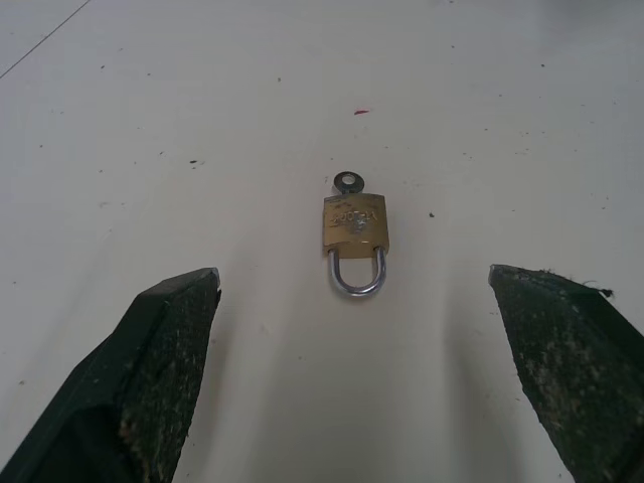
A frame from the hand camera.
[request] Give me the depth of the spot at 529,319. In millimeters, please. Digits only.
[reply] 84
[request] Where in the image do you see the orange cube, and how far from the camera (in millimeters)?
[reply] No orange cube visible.
[request] Does this frame include the padlock?
[reply] Yes.
[request] Say which is nearer to the lens: the spot at 444,229 or the spot at 626,336.
[reply] spot at 626,336
